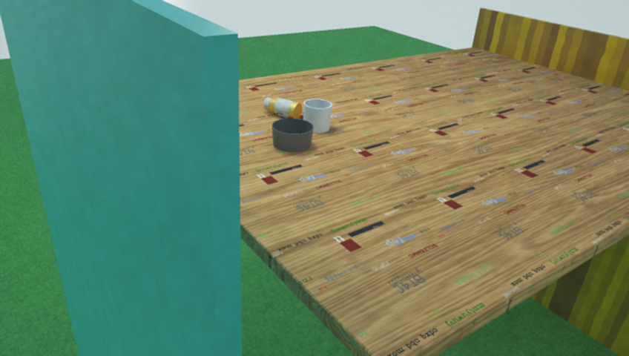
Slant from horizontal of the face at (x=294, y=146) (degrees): 85 deg
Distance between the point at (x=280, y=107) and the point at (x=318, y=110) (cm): 12.5 cm
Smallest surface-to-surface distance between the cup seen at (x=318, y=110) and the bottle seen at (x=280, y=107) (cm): 3.0 cm
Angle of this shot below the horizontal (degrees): 28 deg
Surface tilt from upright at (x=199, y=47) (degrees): 0 deg
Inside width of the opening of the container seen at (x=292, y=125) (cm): 8.8 cm
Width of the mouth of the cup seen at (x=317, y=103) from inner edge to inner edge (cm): 6.2 cm
